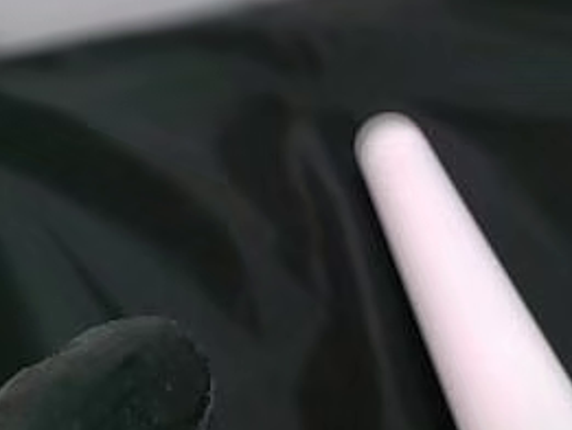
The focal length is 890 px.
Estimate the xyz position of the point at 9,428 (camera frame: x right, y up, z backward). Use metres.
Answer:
(-0.023, -0.018, -0.077)

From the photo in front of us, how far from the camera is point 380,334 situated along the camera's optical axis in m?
0.278

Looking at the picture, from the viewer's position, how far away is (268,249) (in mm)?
319

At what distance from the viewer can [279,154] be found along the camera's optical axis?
37.9cm

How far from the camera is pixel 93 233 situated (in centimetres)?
33.1

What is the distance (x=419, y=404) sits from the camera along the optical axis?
0.251 metres

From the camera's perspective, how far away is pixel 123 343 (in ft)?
0.302

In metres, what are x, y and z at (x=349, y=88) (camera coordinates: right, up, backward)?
(0.031, 0.060, -0.422)

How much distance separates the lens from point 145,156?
0.378m

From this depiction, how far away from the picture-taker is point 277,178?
36.1 cm

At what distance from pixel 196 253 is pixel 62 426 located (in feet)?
0.791

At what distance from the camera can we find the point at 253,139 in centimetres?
39.1

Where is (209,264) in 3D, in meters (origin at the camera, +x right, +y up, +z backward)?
(-0.026, -0.017, -0.312)
